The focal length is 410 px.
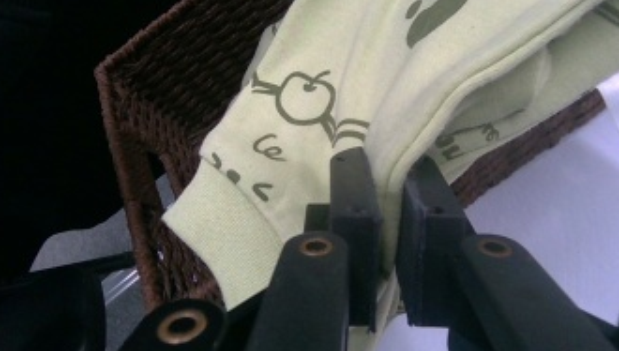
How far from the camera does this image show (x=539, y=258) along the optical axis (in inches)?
9.53

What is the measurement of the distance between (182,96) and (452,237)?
381mm

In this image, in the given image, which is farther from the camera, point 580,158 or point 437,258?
point 580,158

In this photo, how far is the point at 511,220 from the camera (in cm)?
25.9

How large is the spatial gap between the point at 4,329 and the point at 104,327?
75 millimetres

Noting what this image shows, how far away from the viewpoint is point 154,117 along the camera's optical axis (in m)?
0.387

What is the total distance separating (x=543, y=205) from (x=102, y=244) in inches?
60.62

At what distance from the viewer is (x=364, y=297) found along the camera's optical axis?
7.9cm

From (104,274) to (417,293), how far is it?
4.852 feet

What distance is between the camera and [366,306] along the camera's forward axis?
79 mm

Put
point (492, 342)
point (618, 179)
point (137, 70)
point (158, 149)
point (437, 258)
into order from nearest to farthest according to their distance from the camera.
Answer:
1. point (492, 342)
2. point (437, 258)
3. point (618, 179)
4. point (158, 149)
5. point (137, 70)

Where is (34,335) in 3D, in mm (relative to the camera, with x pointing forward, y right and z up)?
(303, -193, -112)

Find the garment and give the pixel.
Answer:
[357,59]

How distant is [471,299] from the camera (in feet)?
0.211

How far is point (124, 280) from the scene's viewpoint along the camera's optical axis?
4.440 feet

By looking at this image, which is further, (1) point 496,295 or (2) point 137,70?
(2) point 137,70

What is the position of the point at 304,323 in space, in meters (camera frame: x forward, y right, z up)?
(0.057, -0.001, -0.020)

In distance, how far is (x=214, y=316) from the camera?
0.205 feet
